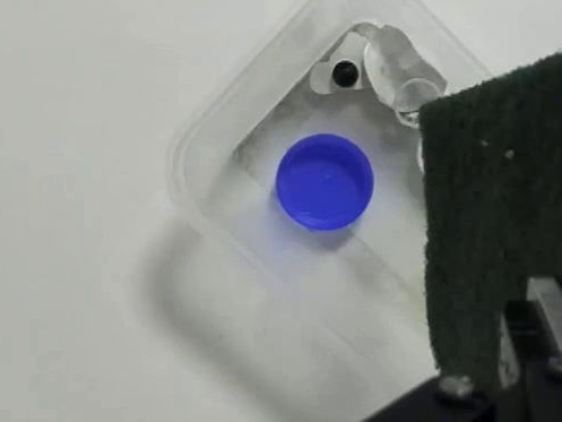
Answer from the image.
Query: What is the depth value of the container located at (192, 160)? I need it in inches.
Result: about 13.7 in
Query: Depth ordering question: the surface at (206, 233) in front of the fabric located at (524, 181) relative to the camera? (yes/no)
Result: no
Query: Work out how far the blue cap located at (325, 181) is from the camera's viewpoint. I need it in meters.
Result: about 0.337 m
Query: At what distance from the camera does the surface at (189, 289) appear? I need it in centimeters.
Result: about 35.9 cm
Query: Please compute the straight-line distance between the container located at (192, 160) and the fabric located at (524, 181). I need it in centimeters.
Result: about 19.4 cm
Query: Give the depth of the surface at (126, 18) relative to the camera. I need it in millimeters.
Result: about 340 mm
